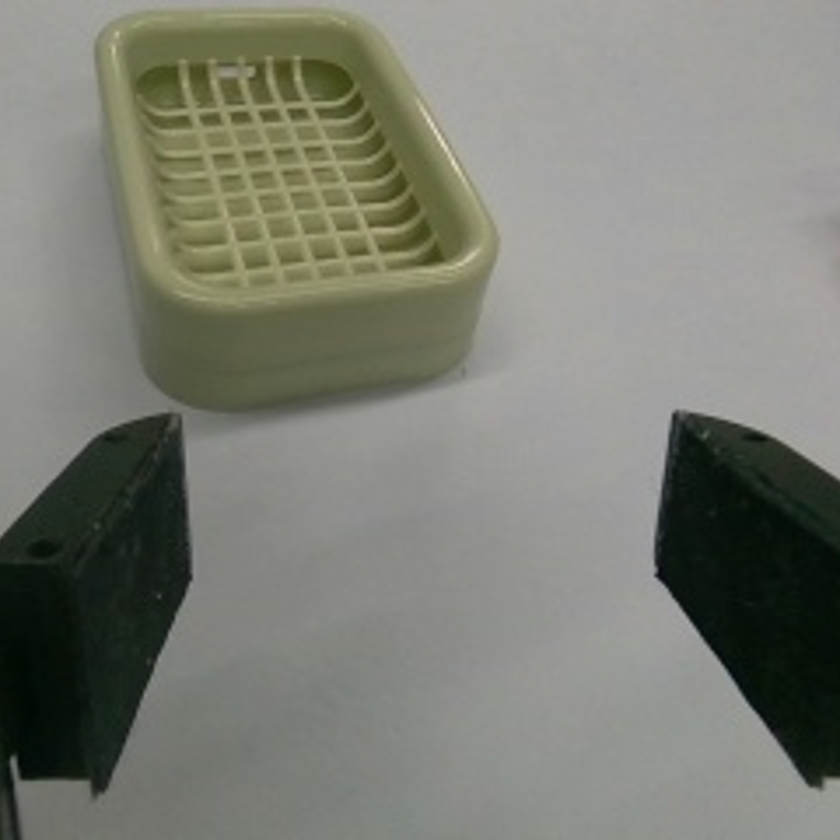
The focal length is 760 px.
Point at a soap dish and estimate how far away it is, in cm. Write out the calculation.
Position in the image: (306, 218)
Edge pixels: (122, 223), (461, 166)
Apparent span = sqrt((461 - 122)**2 + (223 - 166)**2) = 344 px
Real span ~ 8.6 cm
Depth = focal length * real span / apparent span = 760 * 8.6 / 344 = 19.0 cm
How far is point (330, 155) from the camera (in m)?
0.217
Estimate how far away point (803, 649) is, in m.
0.075
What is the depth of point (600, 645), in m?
0.158
